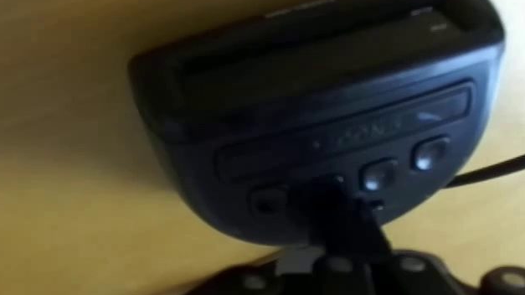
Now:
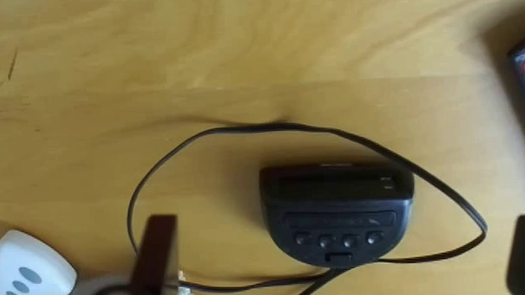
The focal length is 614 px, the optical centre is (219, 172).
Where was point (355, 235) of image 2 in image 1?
[387, 159]
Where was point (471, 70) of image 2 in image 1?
out of view
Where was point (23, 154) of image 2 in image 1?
out of view
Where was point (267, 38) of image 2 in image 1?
out of view
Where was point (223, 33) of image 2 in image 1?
out of view
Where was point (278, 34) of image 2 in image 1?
out of view
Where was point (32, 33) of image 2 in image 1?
out of view
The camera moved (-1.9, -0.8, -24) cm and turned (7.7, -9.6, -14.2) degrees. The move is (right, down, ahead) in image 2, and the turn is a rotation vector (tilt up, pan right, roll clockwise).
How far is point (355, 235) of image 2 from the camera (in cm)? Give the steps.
Match in image 1: (387, 159)
Lens distortion: small
With the camera's turn undone = (387, 159) rotated by (-7.7, 9.6, 14.2) degrees = (493, 301)
Parallax in x = 493 − 355 = 138 px
Pixels from centre = 493 − 219 = 274 px
Depth = (focal length × move right − pixels from centre × move ahead) ÷ parallax = (614 × (-1.9) − 274 × (-24)) ÷ 138 = (-1166.6 − (-6576)) ÷ 138 = 5409.4 ÷ 138 = 39.2 cm
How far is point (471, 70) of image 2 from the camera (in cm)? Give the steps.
Match in image 1: out of view, so can't triangulate
Depth by eye ≈ 38.0 cm
